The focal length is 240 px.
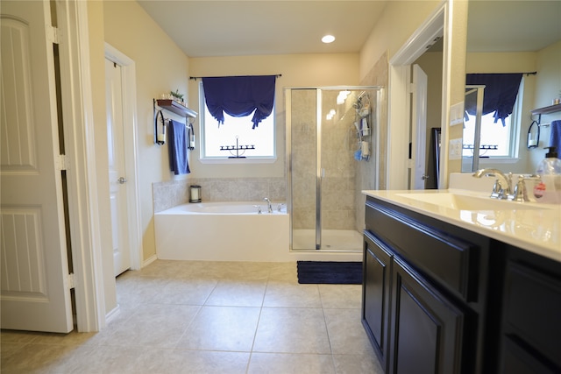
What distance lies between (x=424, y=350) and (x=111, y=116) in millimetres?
2777

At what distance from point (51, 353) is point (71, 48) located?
5.67ft

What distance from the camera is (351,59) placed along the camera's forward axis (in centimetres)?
354

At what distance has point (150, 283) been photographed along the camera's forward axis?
220 cm

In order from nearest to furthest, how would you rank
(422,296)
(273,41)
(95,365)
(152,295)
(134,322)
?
(422,296) → (95,365) → (134,322) → (152,295) → (273,41)

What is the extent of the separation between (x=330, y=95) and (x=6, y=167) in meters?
2.99

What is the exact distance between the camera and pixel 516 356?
477 mm

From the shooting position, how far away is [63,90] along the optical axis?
1.40 meters

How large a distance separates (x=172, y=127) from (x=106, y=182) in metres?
1.57

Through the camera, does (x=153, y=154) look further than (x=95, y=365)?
Yes

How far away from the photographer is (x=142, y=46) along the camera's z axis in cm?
254

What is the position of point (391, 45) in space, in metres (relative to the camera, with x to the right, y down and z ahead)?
(1.08, -1.38, 2.36)

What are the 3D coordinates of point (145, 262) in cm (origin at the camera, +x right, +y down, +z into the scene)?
(-143, 80, 258)

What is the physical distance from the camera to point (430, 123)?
101 inches

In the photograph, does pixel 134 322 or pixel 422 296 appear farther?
pixel 134 322

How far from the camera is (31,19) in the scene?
4.34 feet

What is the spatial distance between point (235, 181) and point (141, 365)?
2633mm

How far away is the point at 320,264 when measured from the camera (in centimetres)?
258

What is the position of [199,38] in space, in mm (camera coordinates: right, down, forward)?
(-1044, -1908, 3119)

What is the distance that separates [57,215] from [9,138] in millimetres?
513

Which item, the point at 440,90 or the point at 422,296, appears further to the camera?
the point at 440,90

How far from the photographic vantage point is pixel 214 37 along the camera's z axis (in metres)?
3.09

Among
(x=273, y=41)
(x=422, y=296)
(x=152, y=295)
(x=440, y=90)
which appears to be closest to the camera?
(x=422, y=296)
